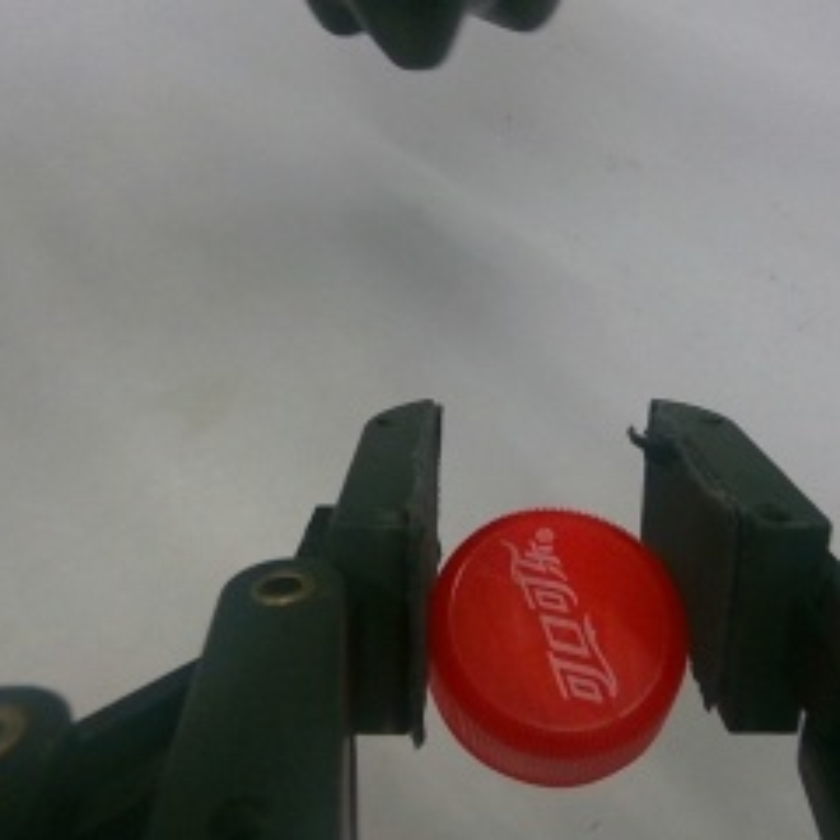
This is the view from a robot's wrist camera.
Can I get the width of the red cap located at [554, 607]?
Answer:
Roughly 24 millimeters.
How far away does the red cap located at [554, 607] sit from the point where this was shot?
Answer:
Roughly 72 millimeters.
